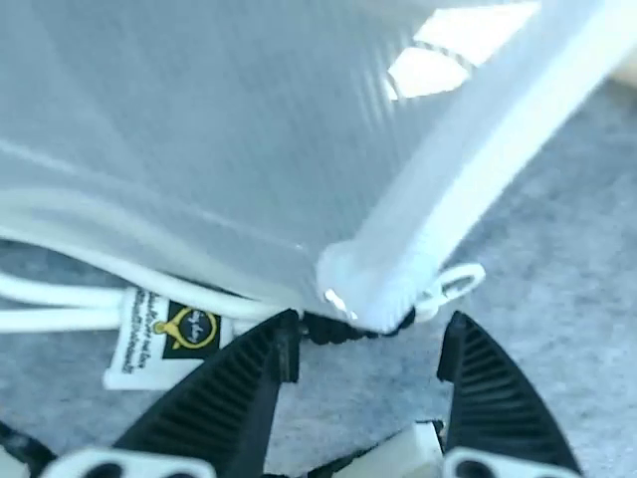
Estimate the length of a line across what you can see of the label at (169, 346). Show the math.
Physical size ≈ 2.6 cm
Edge pixels: (159, 388), (181, 305)
Size in the image = sqrt((181 - 159)^2 + (388 - 305)^2) = 86 px
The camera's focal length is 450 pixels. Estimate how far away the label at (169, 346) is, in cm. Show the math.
Depth = focal length * physical size / size in the image = 450 * 2.6 / 86 = 13.6 cm
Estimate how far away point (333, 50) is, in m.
0.09
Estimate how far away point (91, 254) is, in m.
0.12
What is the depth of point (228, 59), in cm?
9.3
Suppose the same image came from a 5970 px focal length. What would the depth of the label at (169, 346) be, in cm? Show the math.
Depth = focal length * physical size / size in the image = 5970 * 2.6 / 86 = 180.5 cm
